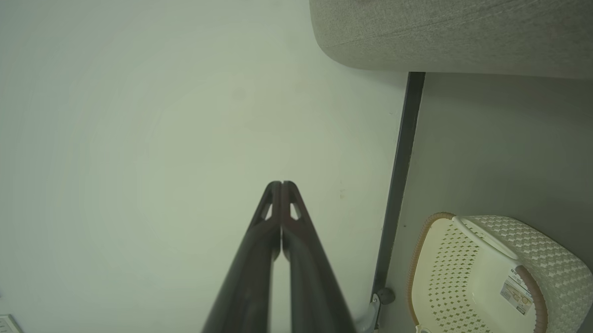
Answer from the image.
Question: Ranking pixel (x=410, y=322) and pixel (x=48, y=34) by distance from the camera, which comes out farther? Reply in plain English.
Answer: The more distant is pixel (x=410, y=322).

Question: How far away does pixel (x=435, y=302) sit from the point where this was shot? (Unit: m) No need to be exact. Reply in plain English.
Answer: Around 0.54 m.

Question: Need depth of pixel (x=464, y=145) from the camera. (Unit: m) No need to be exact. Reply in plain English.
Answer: I'd say 0.55 m.

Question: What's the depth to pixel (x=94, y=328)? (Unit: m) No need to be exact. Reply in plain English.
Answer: It's roughly 0.75 m from the lens.

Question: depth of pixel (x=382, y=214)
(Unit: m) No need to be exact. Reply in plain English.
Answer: Close to 0.81 m.

